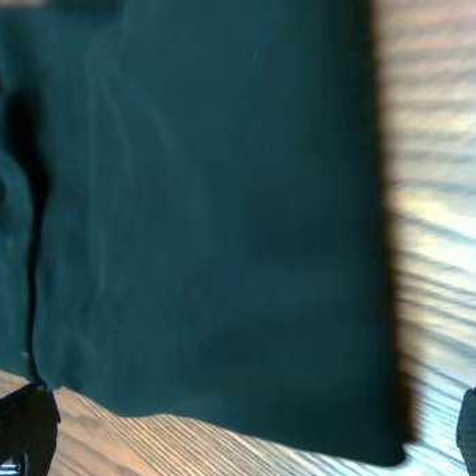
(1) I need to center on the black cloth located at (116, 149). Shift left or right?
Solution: Left
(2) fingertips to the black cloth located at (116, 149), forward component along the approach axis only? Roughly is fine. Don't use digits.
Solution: Thirteen centimetres
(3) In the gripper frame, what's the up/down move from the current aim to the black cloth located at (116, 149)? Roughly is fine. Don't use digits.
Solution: Three centimetres up
